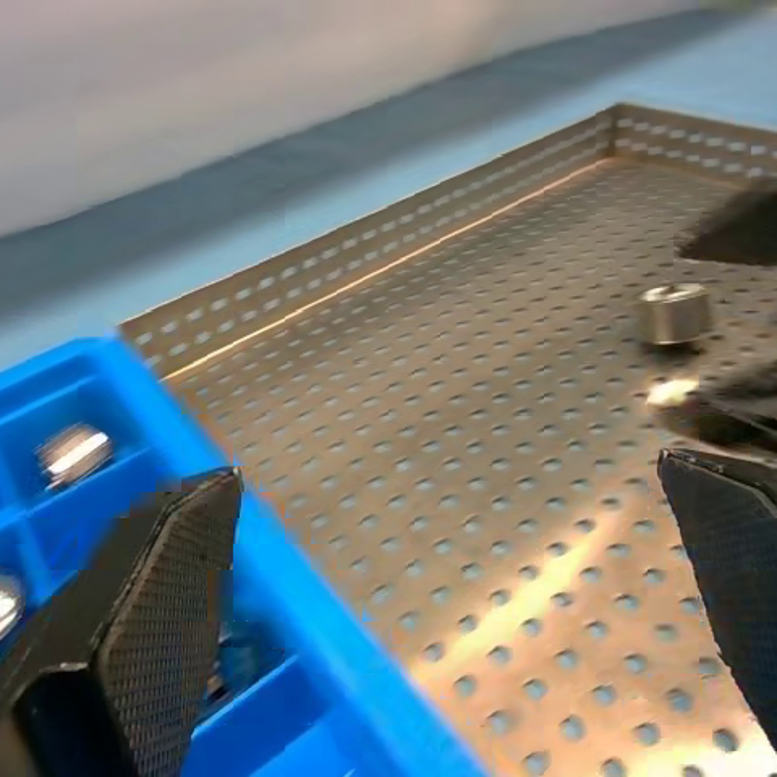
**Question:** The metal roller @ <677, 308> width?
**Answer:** 3.3 cm.

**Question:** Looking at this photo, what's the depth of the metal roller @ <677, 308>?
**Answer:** 30.6 cm.

